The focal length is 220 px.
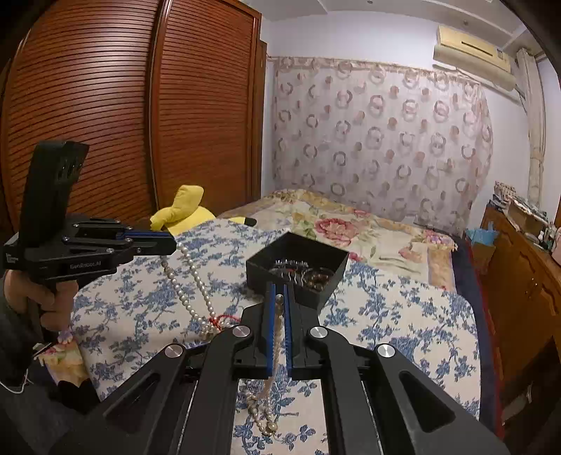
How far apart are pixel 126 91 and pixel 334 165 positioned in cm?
192.5

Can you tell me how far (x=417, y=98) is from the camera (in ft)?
4.512

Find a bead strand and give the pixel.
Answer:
(276, 336)

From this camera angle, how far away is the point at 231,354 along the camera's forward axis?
0.066 metres

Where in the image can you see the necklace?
(191,286)

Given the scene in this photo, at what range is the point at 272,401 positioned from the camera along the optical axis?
0.622ft

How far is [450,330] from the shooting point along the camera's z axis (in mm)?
254

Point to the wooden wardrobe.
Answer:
(105, 104)

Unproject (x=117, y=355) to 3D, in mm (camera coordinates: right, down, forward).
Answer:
(-227, 168, 203)

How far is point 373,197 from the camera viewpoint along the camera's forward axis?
2.003m

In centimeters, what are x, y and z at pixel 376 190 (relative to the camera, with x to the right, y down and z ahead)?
(95.9, -45.6, 196.1)

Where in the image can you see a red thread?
[214, 321]

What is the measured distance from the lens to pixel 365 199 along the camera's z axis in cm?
205.2

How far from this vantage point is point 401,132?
1.603 meters

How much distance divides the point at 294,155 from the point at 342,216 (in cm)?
117.3

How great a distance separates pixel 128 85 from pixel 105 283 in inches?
31.83

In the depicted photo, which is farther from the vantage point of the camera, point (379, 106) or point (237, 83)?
point (379, 106)

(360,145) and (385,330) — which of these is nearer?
(385,330)

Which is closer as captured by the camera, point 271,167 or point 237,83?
point 237,83

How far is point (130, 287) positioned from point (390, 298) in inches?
18.90

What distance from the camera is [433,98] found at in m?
1.287
